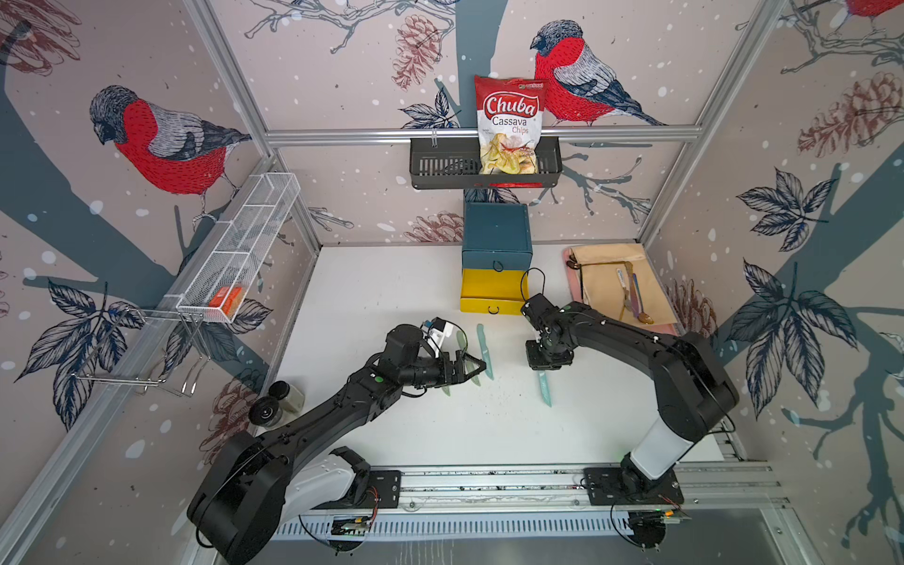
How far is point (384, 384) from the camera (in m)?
0.62
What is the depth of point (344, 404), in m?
0.55
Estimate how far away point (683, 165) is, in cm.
101.9
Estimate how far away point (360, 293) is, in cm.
110.9
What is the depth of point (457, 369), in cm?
68.8
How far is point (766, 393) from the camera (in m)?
0.78
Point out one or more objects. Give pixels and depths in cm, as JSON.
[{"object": "Chuba cassava chips bag", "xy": [510, 111], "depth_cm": 83.4}, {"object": "teal drawer cabinet", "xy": [498, 236], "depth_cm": 94.5}, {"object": "black capped jar", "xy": [281, 390], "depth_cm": 79.1}, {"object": "horizontal aluminium bar", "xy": [271, 131], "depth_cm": 94.4}, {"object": "red packet in rack", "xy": [226, 298], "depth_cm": 64.9}, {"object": "gold spoon", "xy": [645, 318], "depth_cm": 100.7}]
